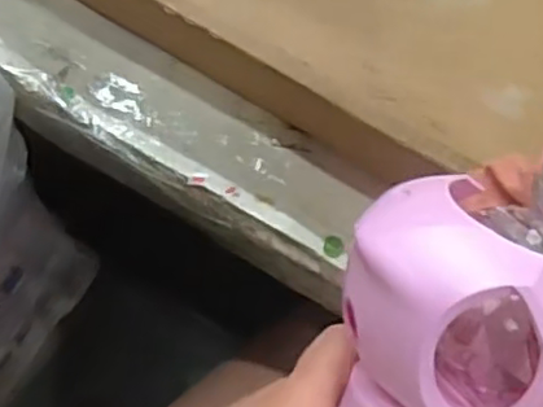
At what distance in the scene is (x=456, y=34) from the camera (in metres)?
0.44

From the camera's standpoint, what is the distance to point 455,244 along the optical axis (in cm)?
24.3

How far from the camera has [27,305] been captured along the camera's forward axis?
693mm

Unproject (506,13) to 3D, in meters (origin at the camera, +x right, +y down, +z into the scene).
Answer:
(0.136, -0.109, 0.445)

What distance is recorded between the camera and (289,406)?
11.48 inches

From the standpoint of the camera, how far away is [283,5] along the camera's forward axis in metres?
0.43

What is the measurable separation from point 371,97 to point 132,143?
127 millimetres

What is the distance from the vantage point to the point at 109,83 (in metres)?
0.43

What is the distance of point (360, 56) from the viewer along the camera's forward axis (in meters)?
0.43

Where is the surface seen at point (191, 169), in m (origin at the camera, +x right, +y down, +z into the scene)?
(-0.040, -0.018, 0.414)

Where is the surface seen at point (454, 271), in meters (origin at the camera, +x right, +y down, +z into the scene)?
(0.054, 0.020, 0.238)

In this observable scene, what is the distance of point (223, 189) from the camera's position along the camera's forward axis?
40.9 centimetres

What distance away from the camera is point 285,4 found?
0.43 meters
